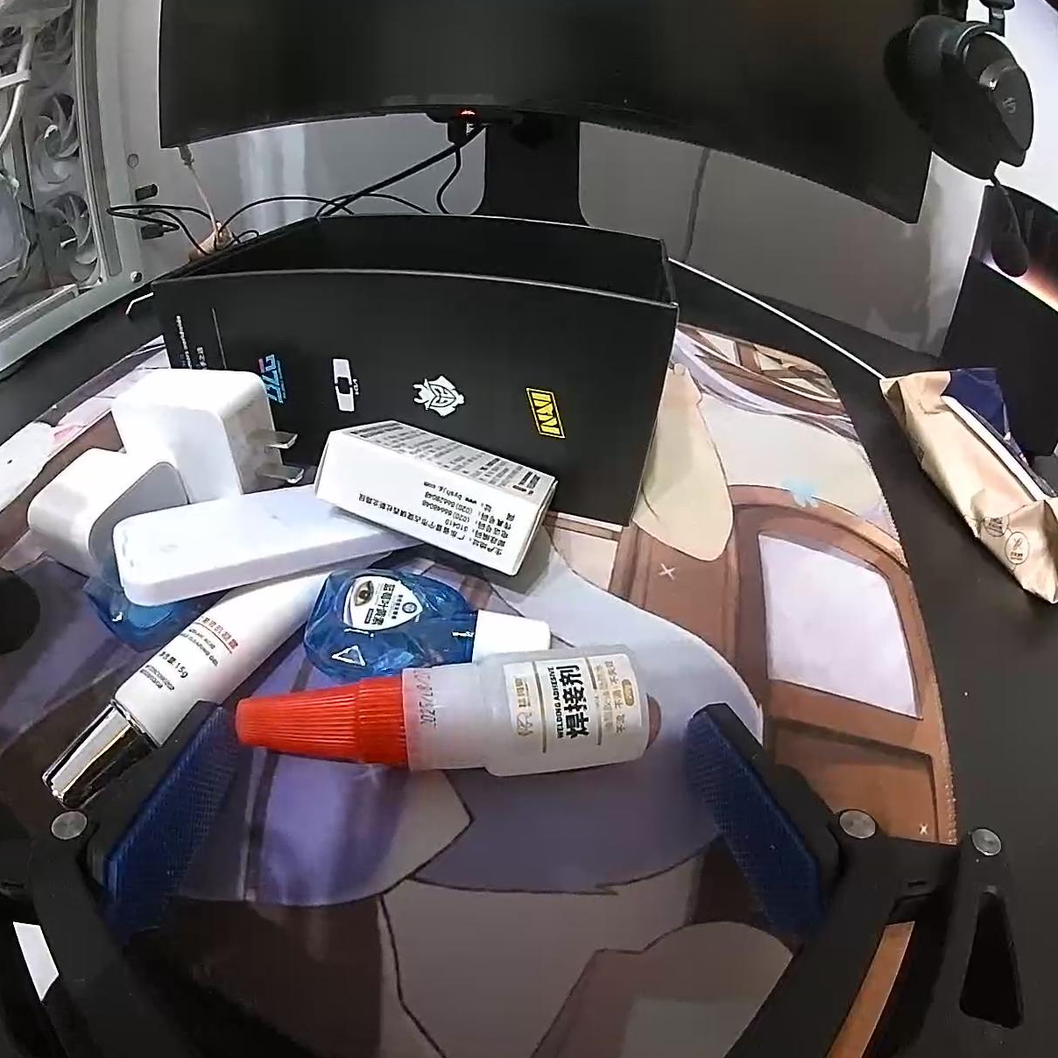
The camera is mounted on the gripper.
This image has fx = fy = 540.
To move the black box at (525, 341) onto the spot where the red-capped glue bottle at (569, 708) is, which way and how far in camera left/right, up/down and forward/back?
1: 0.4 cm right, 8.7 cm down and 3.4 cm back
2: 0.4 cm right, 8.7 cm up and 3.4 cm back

1

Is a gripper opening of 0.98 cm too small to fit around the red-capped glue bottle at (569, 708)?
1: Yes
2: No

1

